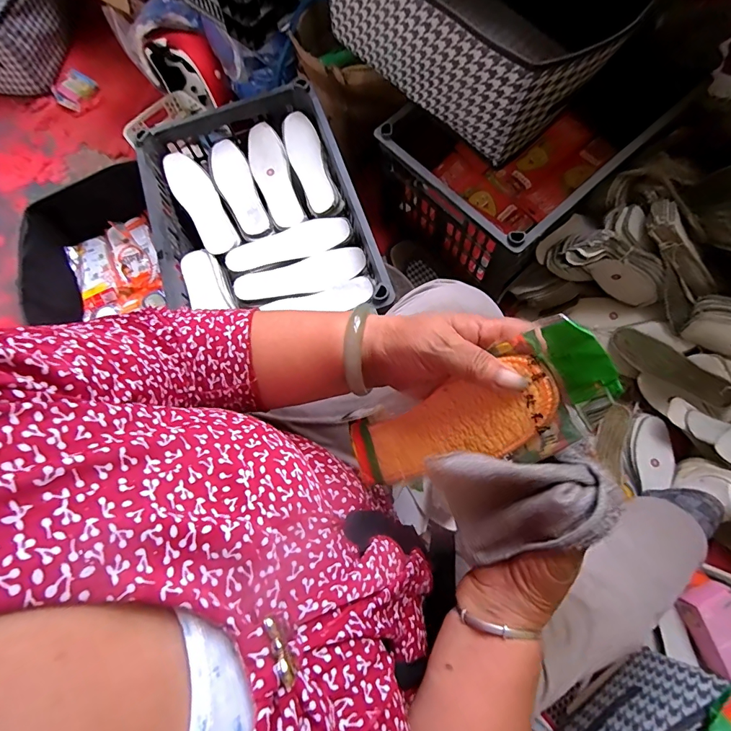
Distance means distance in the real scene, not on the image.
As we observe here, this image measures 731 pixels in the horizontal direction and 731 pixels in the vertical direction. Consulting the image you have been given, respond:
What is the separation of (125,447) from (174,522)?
4.9cm

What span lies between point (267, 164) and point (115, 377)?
67.1 cm

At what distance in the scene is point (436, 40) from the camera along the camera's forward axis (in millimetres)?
585

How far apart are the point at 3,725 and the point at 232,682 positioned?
8.3 centimetres

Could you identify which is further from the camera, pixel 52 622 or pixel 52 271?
pixel 52 271

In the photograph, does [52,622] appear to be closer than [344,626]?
Yes

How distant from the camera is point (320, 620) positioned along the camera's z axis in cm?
22.8

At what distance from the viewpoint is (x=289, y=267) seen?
2.412 ft

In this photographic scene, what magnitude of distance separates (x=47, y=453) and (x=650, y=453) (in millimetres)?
908

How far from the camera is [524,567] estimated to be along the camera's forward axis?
0.287 metres

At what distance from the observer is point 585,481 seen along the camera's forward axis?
25.8cm

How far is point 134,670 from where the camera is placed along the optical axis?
16.1 cm

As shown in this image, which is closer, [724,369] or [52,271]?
[724,369]

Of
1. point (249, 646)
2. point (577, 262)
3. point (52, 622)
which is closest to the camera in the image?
point (52, 622)

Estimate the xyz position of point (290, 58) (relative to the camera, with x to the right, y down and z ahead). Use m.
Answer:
(-0.161, -0.658, 0.880)

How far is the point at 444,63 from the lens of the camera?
0.604 m

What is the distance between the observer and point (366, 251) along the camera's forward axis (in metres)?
0.704

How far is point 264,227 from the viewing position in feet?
2.494

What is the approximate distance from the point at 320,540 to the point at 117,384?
0.529 ft

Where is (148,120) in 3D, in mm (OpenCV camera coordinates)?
(-556, -628, 1055)

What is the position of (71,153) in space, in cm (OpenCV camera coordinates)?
(-83.9, -60.3, 117.2)

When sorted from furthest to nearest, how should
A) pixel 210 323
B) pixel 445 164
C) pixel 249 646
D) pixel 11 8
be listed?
pixel 11 8
pixel 445 164
pixel 210 323
pixel 249 646

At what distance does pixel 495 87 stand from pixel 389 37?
20.6 centimetres
